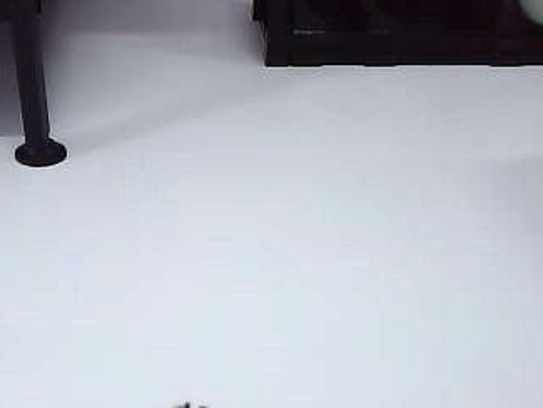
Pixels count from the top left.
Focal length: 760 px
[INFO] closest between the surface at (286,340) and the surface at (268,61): The surface at (286,340).
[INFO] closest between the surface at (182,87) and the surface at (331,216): The surface at (331,216).
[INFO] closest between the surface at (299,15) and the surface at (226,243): The surface at (226,243).
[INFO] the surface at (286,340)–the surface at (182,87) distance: 26.0 cm.
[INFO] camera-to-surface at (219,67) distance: 55.1 cm.
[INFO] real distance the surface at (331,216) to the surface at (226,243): 5.8 cm.
